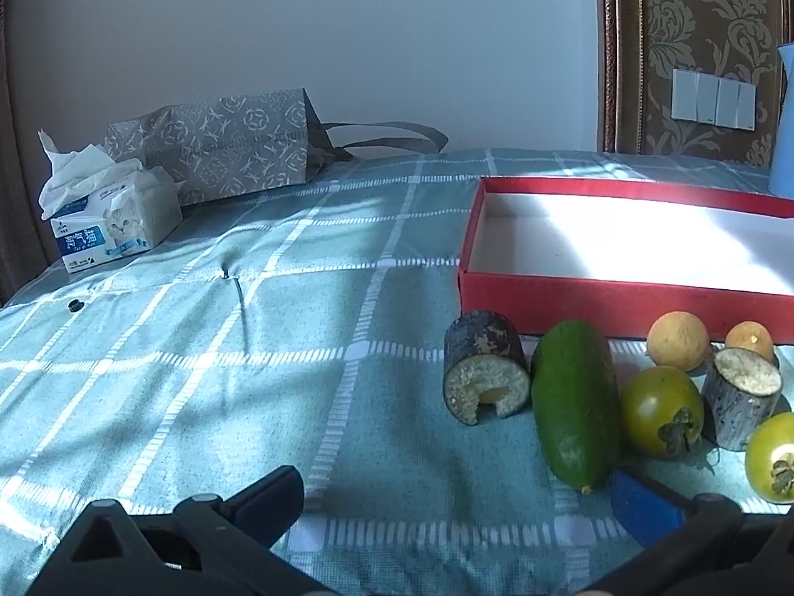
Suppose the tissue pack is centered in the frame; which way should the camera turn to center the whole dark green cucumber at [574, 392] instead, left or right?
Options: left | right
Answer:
right
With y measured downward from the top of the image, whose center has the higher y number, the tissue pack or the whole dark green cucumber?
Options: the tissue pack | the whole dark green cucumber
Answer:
the whole dark green cucumber
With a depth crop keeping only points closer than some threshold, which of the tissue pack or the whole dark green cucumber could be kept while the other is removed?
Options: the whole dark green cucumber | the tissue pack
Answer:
the whole dark green cucumber
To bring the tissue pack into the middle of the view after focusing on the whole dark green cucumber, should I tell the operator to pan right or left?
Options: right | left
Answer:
left
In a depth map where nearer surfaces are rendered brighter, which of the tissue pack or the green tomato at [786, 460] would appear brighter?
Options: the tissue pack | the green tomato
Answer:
the green tomato
